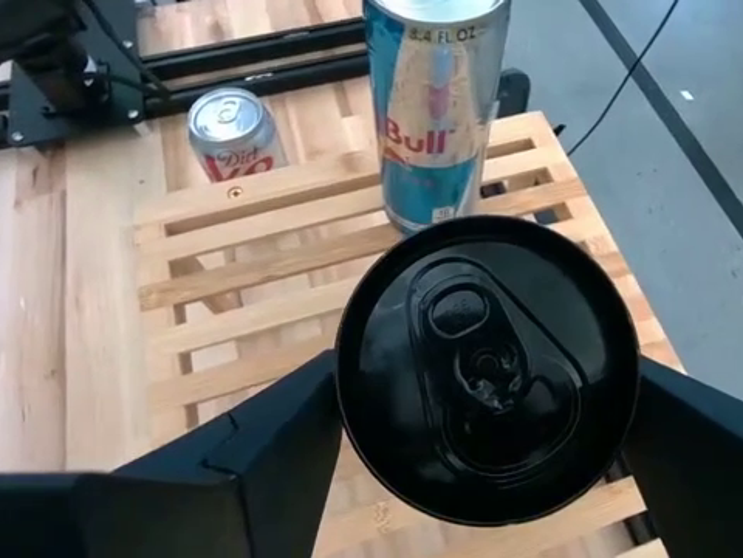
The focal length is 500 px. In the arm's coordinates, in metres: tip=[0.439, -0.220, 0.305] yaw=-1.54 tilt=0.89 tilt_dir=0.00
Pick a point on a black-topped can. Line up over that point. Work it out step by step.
Black-topped can: pixel (485, 365)
Spot straight below the gripper: (484, 367)
Error right in the picture ~ -0.001 m
Error up in the picture ~ -0.004 m
Picture right, in the arm's axes = (cos(yaw), sin(yaw)) = (cos(-1.54), sin(-1.54)) = (0.031, -1.000)
Picture up, in the arm's axes = (-sin(yaw), cos(yaw)) = (1.000, 0.031)
Move = error right * picture right + error up * picture up = -0.001 * (0.031, -1.000) + (-0.004) * (1.000, 0.031) = (-0.004, 0.001) m
New position = tip + move = (0.439, -0.220) + (-0.004, 0.001) = (0.435, -0.219) m
Length of the move = sqrt((-0.004)**2 + 0.001**2) = 0.004 m
Lined up before moving (within 0.02 m)? 0.004 < 0.02, so yes
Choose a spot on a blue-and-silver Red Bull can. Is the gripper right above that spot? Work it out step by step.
Blue-and-silver Red Bull can: pixel (438, 107)
Spot straight below the gripper: (484, 367)
Error right in the picture ~ -0.009 m
Error up in the picture ~ 0.113 m
Picture right, in the arm's axes = (cos(yaw), sin(yaw)) = (cos(-1.54), sin(-1.54)) = (0.031, -1.000)
Picture up, in the arm's axes = (-sin(yaw), cos(yaw)) = (1.000, 0.031)
Move = error right * picture right + error up * picture up = -0.009 * (0.031, -1.000) + 0.113 * (1.000, 0.031) = (0.113, 0.013) m
New position = tip + move = (0.439, -0.220) + (0.113, 0.013) = (0.552, -0.207) m
Length of the move = sqrt(0.113**2 + 0.013**2) = 0.114 m
Lined up (within 0.02 m)? 0.114 >= 0.02, so no
